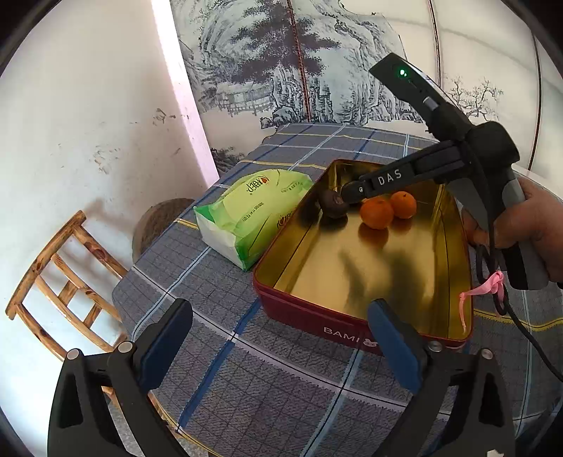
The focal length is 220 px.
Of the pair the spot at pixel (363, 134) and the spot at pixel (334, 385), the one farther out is the spot at pixel (363, 134).
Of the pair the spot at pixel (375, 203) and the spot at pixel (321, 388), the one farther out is the spot at pixel (375, 203).
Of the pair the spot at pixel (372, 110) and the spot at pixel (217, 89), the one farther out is the spot at pixel (217, 89).
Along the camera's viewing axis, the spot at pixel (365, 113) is 64.0 cm out.
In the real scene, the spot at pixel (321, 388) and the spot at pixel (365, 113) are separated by 80.6 cm, point to point.
